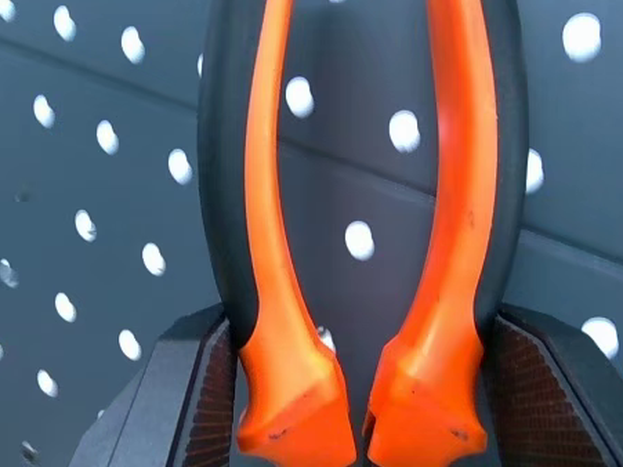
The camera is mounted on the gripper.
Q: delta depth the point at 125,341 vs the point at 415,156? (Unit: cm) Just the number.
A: 2.3
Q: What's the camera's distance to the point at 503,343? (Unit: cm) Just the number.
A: 8.8
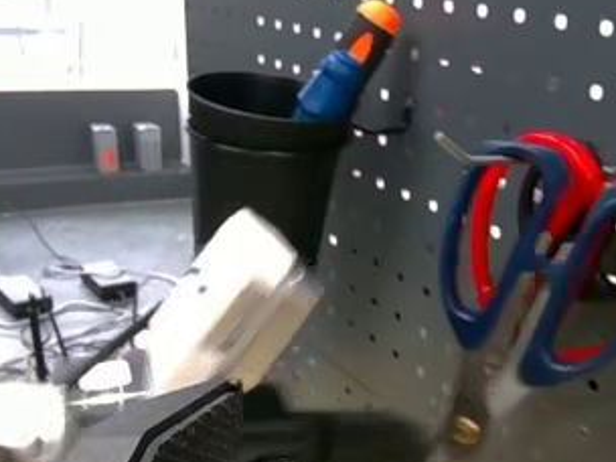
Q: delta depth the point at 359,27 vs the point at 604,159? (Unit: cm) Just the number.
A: 10.4
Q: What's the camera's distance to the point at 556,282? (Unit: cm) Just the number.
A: 28.0
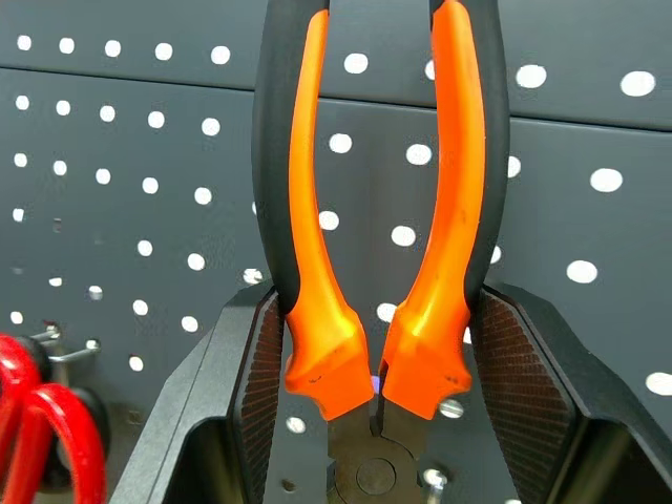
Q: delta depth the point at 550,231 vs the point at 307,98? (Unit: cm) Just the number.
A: 4.2
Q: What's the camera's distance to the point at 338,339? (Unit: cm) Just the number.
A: 8.3
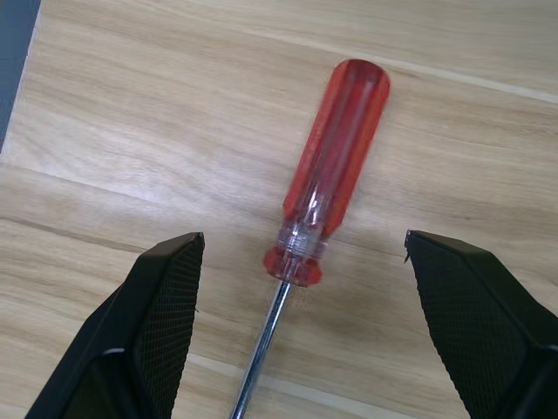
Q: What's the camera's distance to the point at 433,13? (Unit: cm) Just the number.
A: 14.5
